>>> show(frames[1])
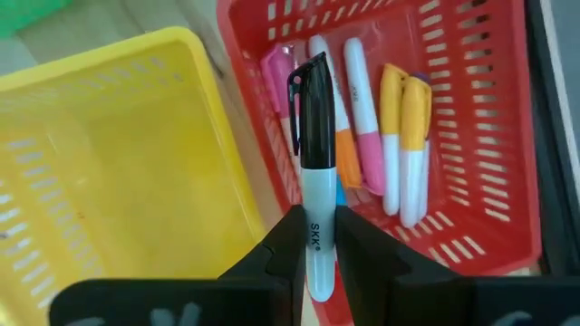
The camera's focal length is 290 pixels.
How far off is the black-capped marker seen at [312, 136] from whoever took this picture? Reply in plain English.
Roughly 92 millimetres from the viewpoint.

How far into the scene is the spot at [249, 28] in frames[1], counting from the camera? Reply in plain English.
Approximately 122 millimetres.

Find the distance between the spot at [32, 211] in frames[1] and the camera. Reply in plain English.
The spot at [32, 211] in frames[1] sits about 143 millimetres away.

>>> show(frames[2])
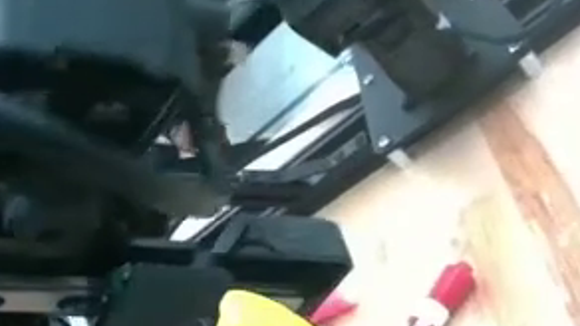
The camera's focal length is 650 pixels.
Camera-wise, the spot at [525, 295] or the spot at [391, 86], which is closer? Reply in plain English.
The spot at [525, 295] is nearer the lens.

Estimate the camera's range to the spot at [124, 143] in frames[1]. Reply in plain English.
Roughly 159 millimetres.

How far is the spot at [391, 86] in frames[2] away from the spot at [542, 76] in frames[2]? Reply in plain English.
Straight line: 117 millimetres.

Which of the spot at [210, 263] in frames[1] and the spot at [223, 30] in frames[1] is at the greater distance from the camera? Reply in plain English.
The spot at [210, 263] in frames[1] is deeper.

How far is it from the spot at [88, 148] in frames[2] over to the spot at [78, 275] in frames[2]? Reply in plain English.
That's roughly 51 millimetres.

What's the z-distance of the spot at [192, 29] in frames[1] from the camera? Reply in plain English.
I'd estimate 152 millimetres.

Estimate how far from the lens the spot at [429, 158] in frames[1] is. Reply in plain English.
The camera is 175 millimetres from the spot at [429, 158] in frames[1].

